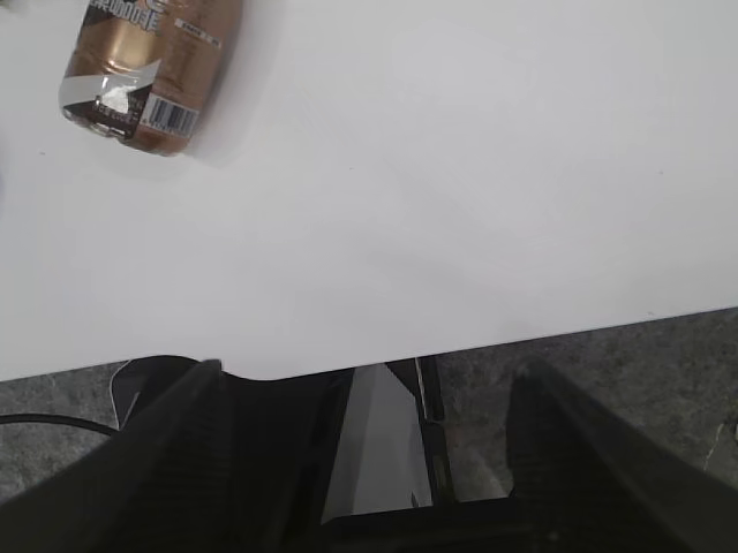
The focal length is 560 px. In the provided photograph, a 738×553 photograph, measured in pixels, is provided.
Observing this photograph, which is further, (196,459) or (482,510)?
(482,510)

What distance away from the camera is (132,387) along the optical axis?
99.2 cm

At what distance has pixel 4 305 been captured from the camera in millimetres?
318

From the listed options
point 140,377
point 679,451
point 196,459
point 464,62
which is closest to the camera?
point 196,459

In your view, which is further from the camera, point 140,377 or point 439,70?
point 140,377

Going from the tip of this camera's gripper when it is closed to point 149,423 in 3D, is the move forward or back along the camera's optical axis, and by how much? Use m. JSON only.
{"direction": "back", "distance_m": 0.031}

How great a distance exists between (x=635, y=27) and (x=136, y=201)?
0.264 metres

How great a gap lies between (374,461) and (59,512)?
0.751 meters

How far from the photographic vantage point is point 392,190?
29.0cm

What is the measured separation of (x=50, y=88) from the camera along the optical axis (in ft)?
0.978

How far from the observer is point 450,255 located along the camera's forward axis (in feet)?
0.960

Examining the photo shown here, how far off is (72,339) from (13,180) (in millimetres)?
92

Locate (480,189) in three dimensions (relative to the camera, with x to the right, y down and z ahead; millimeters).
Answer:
(55, -33, 286)

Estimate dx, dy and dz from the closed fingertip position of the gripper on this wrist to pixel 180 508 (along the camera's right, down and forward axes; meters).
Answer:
(-0.030, 0.015, -0.029)

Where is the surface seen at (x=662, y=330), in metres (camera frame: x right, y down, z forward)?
(0.553, 0.143, 1.084)

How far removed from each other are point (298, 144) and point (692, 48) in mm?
194

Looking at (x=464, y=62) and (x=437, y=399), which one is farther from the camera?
(x=437, y=399)

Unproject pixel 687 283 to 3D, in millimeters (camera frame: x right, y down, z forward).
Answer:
(158, 14, 285)

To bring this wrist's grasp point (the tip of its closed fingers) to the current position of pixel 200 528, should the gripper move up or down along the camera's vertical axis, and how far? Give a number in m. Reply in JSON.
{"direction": "down", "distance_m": 0.023}

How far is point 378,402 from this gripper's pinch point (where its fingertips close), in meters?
0.767

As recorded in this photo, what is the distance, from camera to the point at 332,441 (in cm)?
74.3

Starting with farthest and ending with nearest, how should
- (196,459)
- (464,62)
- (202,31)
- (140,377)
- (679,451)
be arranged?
(679,451) → (140,377) → (464,62) → (202,31) → (196,459)

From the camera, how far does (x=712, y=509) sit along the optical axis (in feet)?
0.219

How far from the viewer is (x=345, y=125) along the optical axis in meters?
0.287

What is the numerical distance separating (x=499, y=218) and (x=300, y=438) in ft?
1.714

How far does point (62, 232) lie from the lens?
1.013 ft

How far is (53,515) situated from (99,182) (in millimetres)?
269
